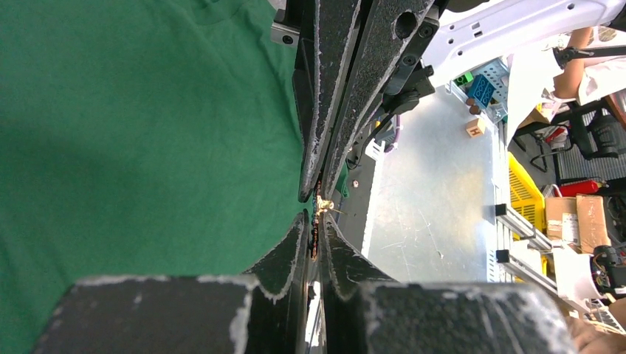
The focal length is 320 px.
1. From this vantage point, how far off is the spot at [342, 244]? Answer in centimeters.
Approximately 10.3 centimetres.
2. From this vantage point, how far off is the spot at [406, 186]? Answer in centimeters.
Approximately 56.2 centimetres.
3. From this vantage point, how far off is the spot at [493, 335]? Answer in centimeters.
Approximately 3.0 centimetres.
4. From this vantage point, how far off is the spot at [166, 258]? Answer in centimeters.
Approximately 30.4 centimetres.
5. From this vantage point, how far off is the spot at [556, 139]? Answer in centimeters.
Approximately 352.6 centimetres.
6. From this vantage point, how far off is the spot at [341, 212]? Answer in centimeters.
Approximately 44.9 centimetres.
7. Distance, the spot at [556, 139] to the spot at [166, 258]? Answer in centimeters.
About 430.3 centimetres.
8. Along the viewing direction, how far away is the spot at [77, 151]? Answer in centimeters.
About 28.2 centimetres.
